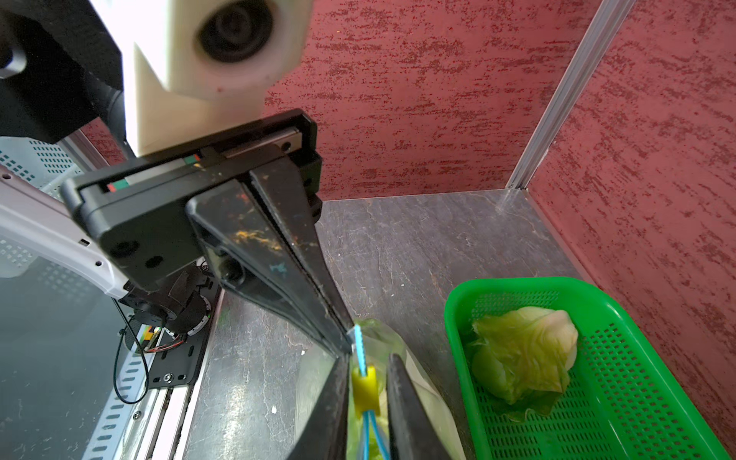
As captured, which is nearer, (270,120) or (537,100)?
(270,120)

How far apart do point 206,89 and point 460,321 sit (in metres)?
0.417

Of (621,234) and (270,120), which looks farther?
(621,234)

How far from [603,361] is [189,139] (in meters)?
0.558

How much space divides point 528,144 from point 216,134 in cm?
73.9

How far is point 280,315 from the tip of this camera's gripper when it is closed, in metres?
0.050

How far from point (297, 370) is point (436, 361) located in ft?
0.734

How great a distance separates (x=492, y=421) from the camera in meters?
0.365

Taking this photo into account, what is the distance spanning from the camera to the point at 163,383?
1.264ft

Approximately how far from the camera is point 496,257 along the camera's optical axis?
0.550 meters

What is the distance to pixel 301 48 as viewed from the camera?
7.0cm

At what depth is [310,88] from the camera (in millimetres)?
502

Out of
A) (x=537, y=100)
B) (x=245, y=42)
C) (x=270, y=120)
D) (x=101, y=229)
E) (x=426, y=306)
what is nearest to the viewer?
(x=245, y=42)

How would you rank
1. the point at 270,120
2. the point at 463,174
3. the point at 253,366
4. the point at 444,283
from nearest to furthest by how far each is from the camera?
1. the point at 270,120
2. the point at 253,366
3. the point at 444,283
4. the point at 463,174

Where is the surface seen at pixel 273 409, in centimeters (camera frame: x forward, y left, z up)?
(37.6, 13.0, -25.1)

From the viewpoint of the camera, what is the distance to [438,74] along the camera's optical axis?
1.669 ft

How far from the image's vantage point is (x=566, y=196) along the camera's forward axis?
591 millimetres

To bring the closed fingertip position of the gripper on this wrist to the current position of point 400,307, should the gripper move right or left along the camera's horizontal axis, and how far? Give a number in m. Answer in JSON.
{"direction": "right", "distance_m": 0.068}

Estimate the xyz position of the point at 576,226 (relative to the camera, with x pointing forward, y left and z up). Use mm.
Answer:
(571, -472, -2)

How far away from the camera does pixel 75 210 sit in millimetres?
85

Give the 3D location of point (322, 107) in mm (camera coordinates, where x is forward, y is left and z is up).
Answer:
(529, 84, 226)

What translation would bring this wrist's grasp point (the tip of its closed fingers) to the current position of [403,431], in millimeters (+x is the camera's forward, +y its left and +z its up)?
(-31, -9, 3)

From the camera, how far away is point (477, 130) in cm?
60.9

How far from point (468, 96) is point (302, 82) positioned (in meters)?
0.343

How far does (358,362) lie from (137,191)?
9.3 centimetres

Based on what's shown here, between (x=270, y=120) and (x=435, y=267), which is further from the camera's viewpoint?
(x=435, y=267)

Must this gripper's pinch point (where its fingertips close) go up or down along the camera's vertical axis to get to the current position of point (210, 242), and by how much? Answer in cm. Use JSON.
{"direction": "up", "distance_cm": 4.4}
